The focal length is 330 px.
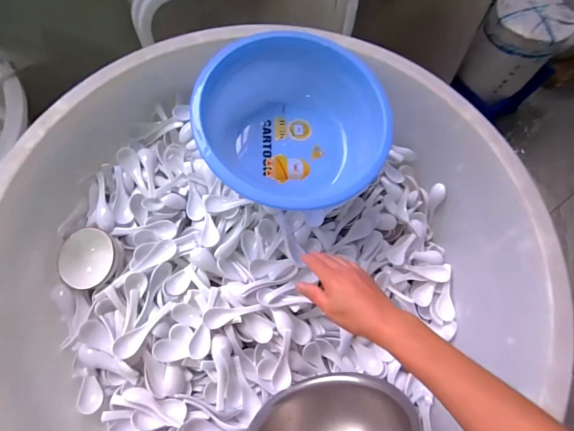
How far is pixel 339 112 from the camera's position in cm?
63.6

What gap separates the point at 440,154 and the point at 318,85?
0.946 ft

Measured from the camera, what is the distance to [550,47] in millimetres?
1029

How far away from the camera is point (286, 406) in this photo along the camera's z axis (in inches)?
21.42

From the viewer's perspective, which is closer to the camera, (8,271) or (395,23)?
(8,271)

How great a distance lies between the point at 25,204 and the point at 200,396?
1.377 feet

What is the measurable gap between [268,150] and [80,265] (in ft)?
1.306

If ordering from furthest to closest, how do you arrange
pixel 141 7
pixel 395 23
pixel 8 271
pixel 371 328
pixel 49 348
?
pixel 395 23 → pixel 141 7 → pixel 49 348 → pixel 8 271 → pixel 371 328

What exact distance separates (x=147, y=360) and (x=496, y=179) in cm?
67.0

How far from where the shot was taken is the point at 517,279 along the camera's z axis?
0.538m

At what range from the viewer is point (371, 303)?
35.9cm

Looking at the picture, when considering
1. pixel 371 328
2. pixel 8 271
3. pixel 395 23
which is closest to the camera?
pixel 371 328

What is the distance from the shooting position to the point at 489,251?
607mm

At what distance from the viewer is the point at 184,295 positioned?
23.27 inches

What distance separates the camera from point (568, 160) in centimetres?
147.4

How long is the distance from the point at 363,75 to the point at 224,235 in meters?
0.389

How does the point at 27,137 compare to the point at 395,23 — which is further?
the point at 395,23

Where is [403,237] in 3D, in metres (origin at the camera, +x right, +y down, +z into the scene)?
(0.251, 0.048, 0.710)

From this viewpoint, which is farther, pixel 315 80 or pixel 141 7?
pixel 141 7

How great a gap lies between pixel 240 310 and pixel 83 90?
466mm

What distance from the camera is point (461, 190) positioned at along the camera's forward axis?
0.660 meters

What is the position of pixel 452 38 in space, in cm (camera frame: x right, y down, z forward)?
(57.8, -61.6, 115.0)

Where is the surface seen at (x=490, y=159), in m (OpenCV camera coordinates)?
(0.353, -0.097, 0.573)
